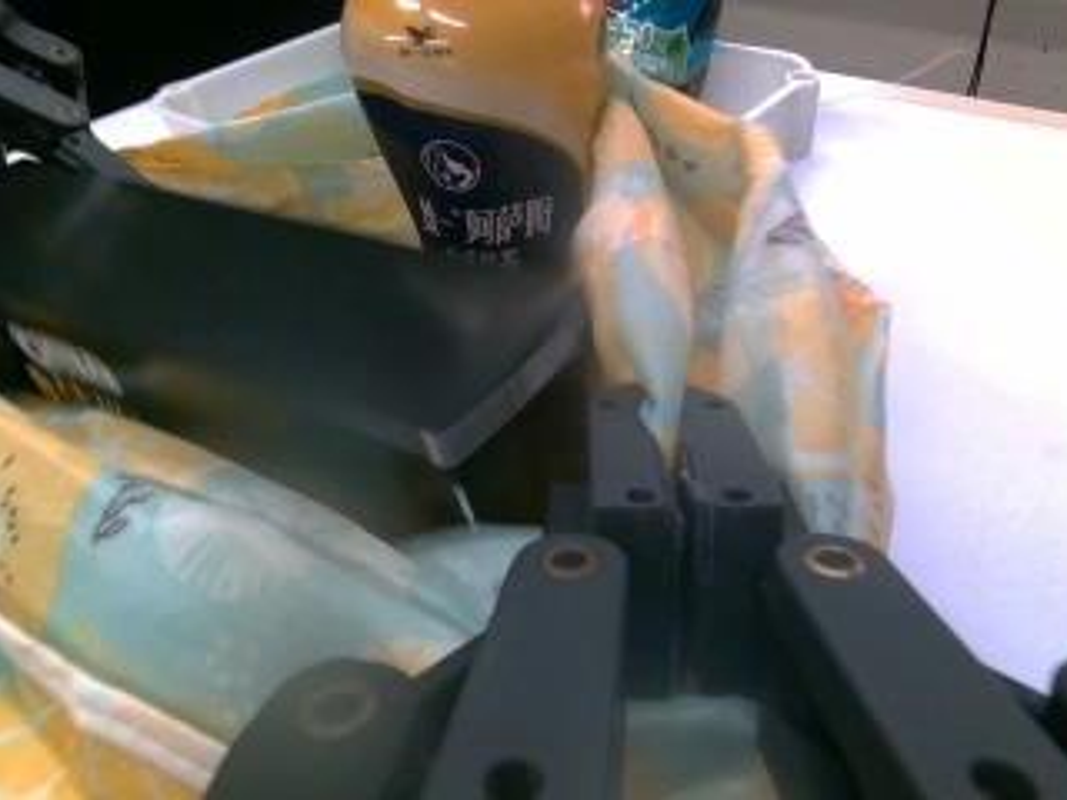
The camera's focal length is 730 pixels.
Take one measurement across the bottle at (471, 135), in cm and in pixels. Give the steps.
True size ≈ 4.8 cm
Edges: (375, 135), (591, 135)
Size in pixels = 591 - 375 = 216 px
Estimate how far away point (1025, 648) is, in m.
0.171
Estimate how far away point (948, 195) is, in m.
0.317
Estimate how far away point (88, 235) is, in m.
0.167
